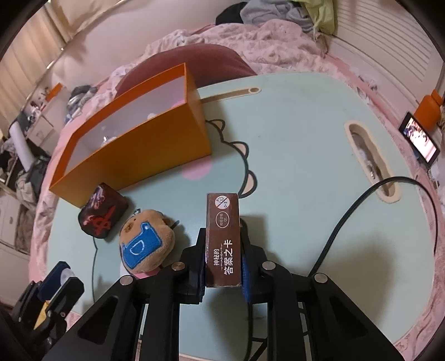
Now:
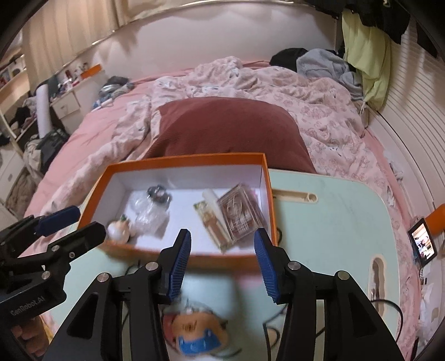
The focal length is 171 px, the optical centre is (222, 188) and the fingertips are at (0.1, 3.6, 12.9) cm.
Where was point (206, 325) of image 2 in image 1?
[143, 218]
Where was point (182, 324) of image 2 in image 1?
[124, 228]
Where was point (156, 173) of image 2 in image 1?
[107, 121]
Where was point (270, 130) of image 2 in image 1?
[201, 54]
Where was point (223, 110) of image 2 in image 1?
[158, 58]
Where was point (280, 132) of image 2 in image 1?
[211, 53]
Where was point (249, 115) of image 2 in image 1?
[182, 51]
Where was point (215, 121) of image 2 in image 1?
[152, 67]
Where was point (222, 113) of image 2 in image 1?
[158, 59]
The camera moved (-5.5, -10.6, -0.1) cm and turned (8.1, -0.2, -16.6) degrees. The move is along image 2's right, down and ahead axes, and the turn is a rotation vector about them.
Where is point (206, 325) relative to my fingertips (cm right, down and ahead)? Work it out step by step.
In image 1: (143, 218)
Lens distortion: too large to triangulate
Depth ≈ 12.4 cm
Right of the camera ≈ -1.5 cm
Down from the camera ≈ 13.0 cm
Offset = (right, down, depth) - fingertips = (-1.5, 13.0, 12.4) - (0.1, 3.6, 12.9) = (-1.6, 9.4, -0.5) cm
Would closing now pinch that exact spot? no
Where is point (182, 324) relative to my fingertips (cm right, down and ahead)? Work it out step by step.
In image 1: (124, 228)
Lens distortion: too large to triangulate
Depth ≈ 12.5 cm
Right of the camera ≈ -3.9 cm
Down from the camera ≈ 13.3 cm
Offset = (right, down, depth) - fingertips = (-3.9, 13.3, 12.5) - (0.1, 3.6, 12.9) = (-4.0, 9.7, -0.4) cm
Would closing now pinch that exact spot? no
